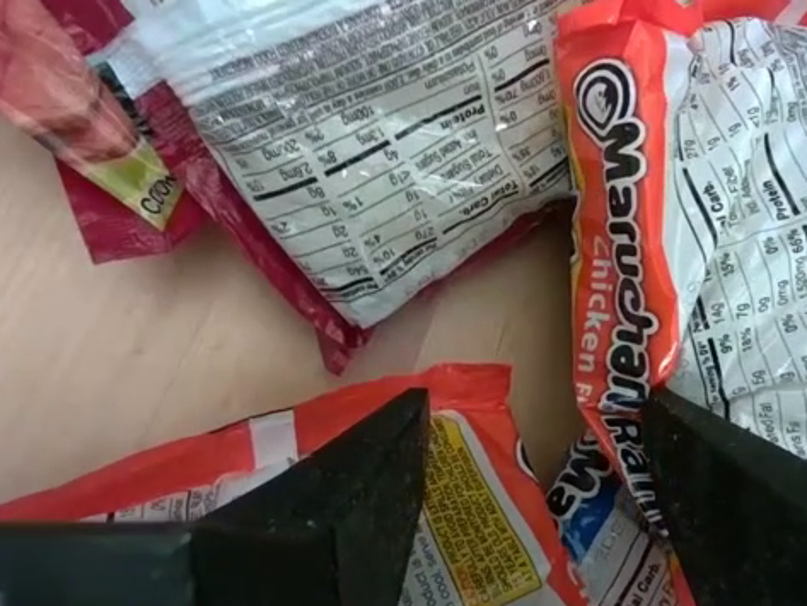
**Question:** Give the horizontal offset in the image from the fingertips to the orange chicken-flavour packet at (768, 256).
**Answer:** right: 4.7 centimeters

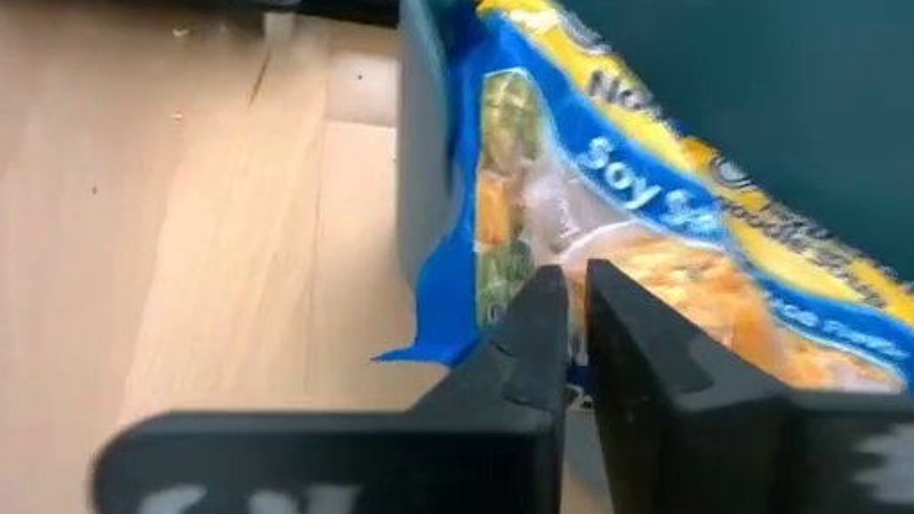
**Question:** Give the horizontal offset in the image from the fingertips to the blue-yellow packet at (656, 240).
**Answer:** right: 2.1 centimeters

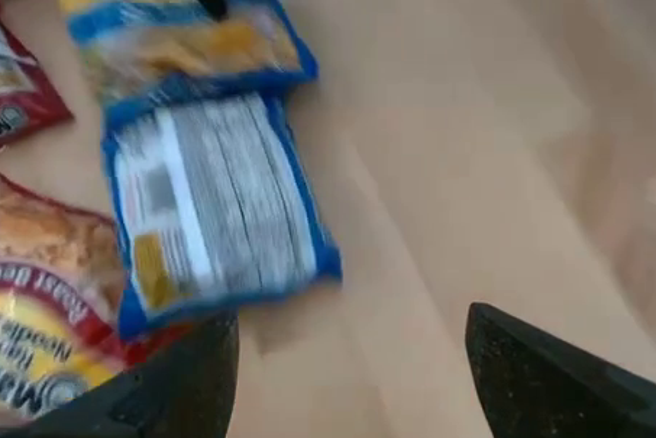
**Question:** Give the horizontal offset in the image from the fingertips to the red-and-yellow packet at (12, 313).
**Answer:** left: 15.2 centimeters

